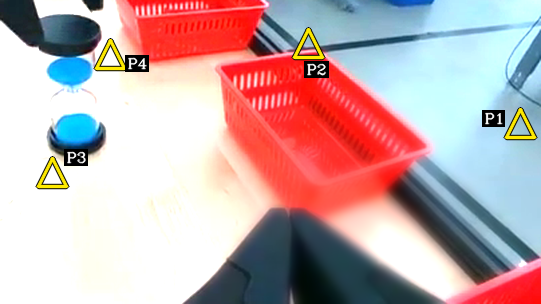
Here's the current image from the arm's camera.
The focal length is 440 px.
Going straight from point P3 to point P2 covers 211cm.
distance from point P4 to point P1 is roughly 207cm
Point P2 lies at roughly 231cm from the camera.
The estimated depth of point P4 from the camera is 45cm.
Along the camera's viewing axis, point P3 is 32cm out.
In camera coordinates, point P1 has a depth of 205cm.
